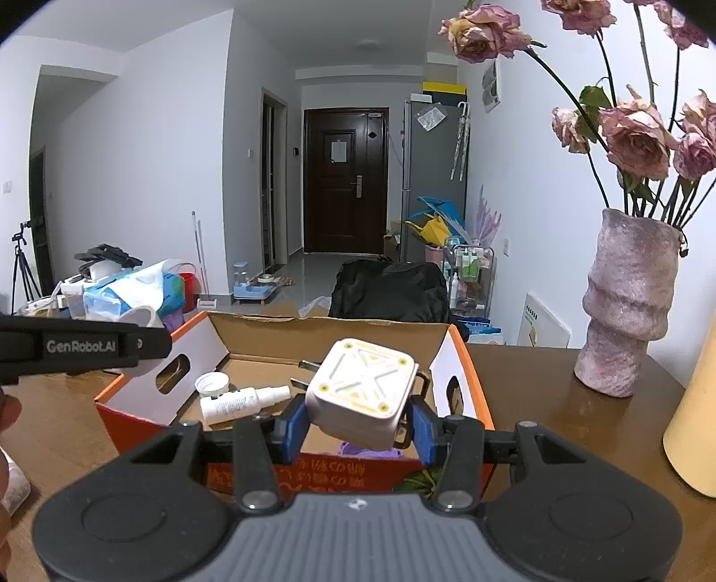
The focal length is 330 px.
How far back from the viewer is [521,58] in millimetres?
1076

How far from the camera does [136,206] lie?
2423 mm

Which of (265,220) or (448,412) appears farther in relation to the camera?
(265,220)

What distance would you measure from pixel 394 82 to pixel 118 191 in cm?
363.3

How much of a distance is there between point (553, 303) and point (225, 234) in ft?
7.989

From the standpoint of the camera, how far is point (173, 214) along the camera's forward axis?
8.002 ft

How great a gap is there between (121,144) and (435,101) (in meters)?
2.924

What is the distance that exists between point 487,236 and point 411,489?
204.8 cm

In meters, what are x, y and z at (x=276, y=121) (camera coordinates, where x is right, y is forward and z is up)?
(-0.991, 3.408, 2.432)

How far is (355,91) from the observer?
372.8cm

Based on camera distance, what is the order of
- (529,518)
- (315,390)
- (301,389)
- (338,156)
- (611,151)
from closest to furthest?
(529,518)
(315,390)
(611,151)
(301,389)
(338,156)

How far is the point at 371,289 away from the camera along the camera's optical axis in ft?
4.766

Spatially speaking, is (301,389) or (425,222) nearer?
(301,389)

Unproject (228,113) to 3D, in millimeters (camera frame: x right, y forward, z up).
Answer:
(-1074, 2184, 1727)

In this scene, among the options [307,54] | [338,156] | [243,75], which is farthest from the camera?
[338,156]

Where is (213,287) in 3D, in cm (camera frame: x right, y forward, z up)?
(-125.8, 268.0, 31.4)

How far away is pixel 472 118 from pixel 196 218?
2421mm

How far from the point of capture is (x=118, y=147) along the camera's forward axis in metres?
2.208

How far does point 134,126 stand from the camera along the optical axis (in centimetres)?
213.1

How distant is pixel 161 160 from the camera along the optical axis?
88.75 inches

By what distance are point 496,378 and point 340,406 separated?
0.344 meters

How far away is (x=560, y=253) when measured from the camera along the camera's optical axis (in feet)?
3.318

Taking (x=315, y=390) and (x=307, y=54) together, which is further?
(x=307, y=54)
